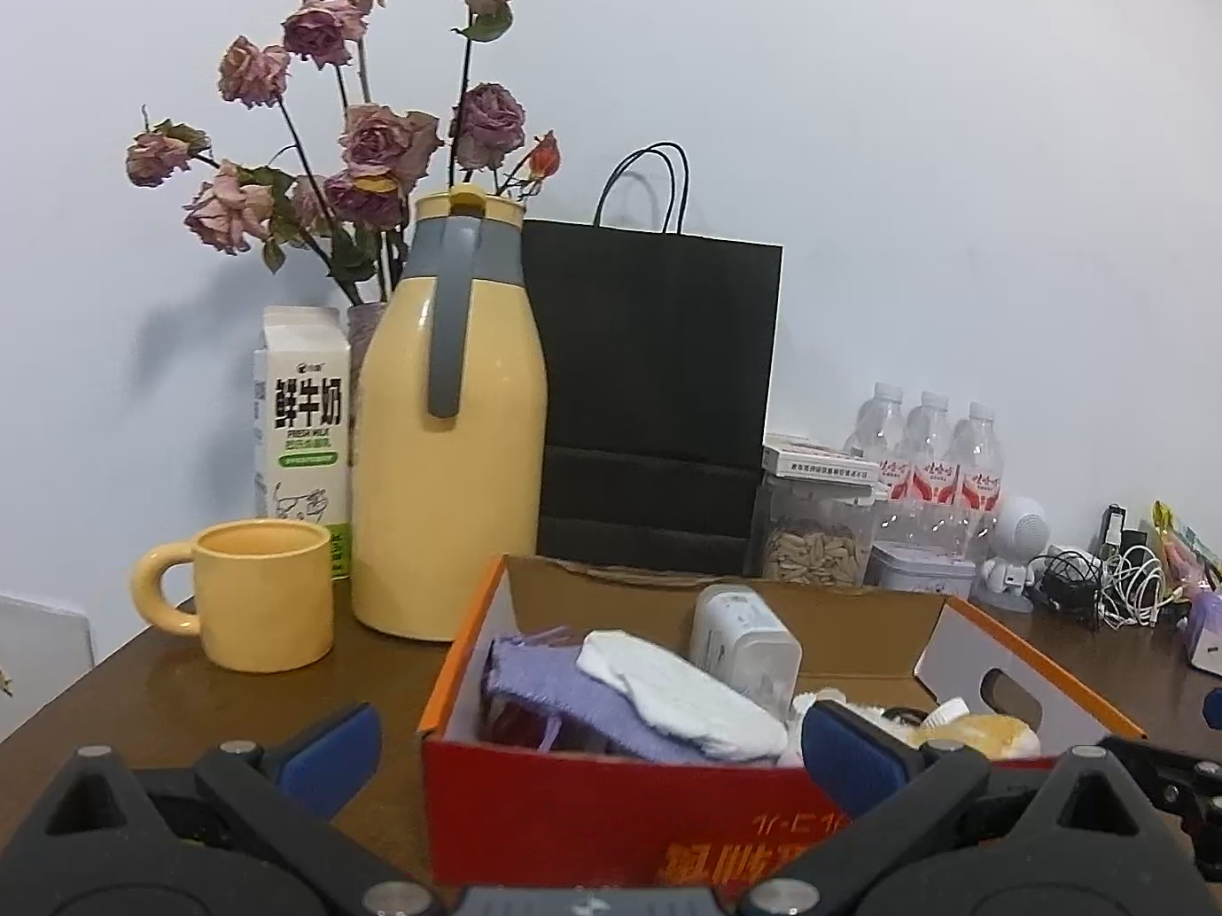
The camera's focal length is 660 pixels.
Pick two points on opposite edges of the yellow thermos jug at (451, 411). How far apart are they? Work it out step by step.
Real size ≈ 13.1 cm
Edges: (357, 404), (545, 419)
Size in pixels = √((545 − 357)² + (419 − 404)²) = 189 px
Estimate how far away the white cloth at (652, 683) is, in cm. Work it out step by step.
Real size ≈ 10.1 cm
Edges: (584, 641), (772, 758)
Size in pixels = √((772 − 584)² + (758 − 641)²) = 221 px
Distance from the camera = focal length × real size / size in pixels = 660 × 10.1 / 221 = 30.2 cm
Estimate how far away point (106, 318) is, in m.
0.620
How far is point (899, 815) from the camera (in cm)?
7.3
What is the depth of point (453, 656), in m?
0.267
